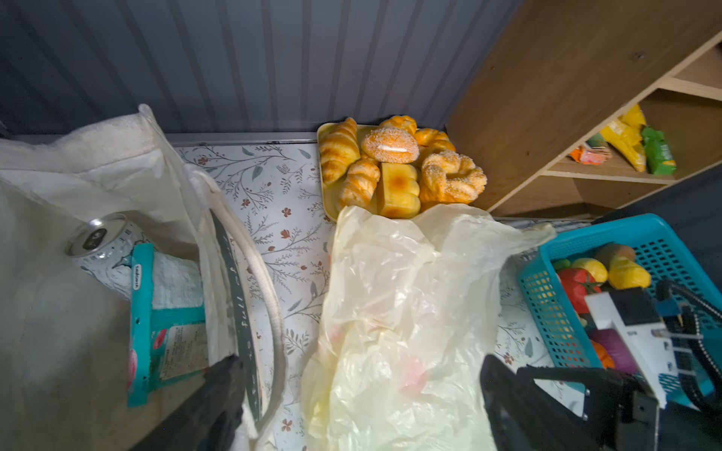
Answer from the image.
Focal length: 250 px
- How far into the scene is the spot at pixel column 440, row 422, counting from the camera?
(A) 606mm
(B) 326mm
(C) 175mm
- (B) 326mm
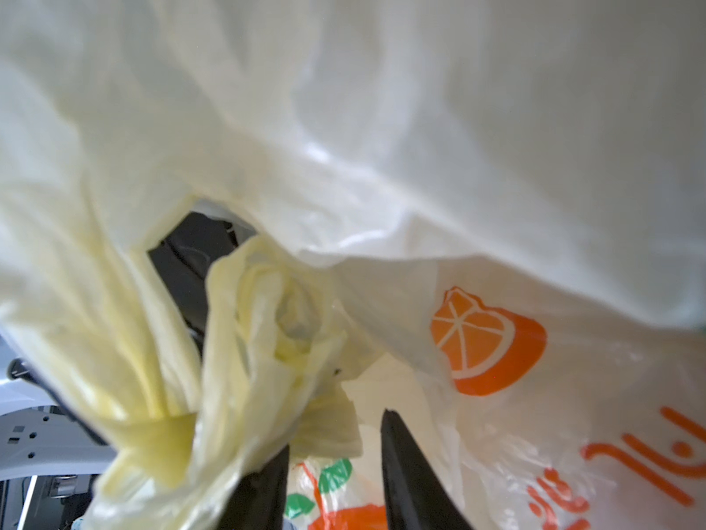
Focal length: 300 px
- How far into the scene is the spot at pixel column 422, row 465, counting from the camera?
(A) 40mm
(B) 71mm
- (B) 71mm
